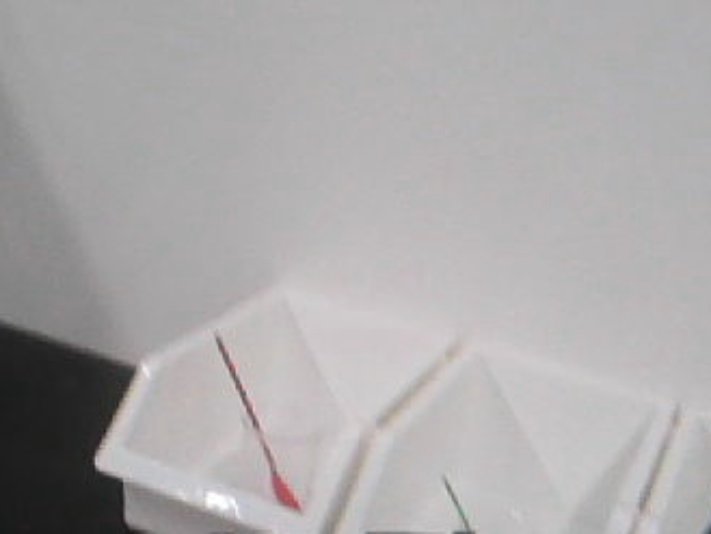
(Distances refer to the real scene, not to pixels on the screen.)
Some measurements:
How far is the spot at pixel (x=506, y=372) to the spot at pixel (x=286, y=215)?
20.1 cm

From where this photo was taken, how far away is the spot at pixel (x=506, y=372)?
75.2 cm

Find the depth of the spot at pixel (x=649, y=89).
67.9 cm

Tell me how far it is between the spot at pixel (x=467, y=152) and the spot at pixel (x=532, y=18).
9.6 cm

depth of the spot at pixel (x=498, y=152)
72.5 cm

